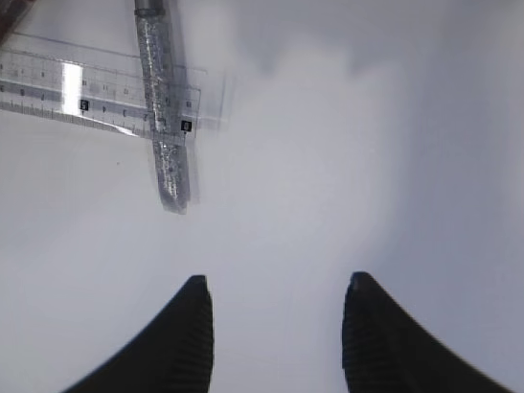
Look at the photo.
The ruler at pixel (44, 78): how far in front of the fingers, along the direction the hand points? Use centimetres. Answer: It's 13.7 centimeters.
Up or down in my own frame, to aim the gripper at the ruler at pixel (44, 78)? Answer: Go up.
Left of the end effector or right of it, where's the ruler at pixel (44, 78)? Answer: Should be left.
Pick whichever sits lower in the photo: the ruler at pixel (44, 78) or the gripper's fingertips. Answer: In the photo, the gripper's fingertips appear lower than the ruler at pixel (44, 78).
